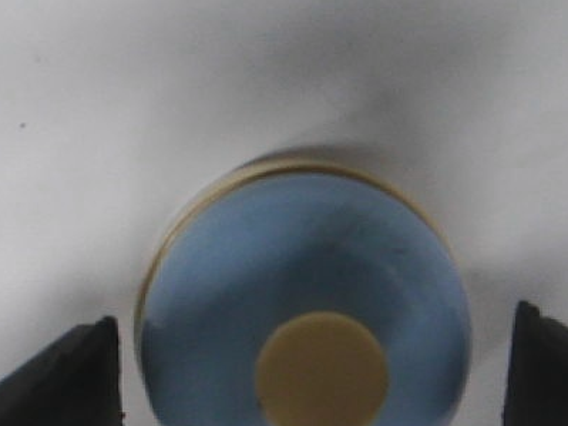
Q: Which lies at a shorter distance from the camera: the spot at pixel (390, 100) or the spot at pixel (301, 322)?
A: spot at pixel (301, 322)
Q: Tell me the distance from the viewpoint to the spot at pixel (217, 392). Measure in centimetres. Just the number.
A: 11.0
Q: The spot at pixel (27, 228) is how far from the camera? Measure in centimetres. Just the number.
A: 14.1
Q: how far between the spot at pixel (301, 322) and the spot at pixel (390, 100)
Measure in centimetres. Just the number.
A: 5.6
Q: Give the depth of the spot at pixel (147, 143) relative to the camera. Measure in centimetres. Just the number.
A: 14.0
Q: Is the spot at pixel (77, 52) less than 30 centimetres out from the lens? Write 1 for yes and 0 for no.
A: 1
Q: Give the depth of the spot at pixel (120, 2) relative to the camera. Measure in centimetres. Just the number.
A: 13.7
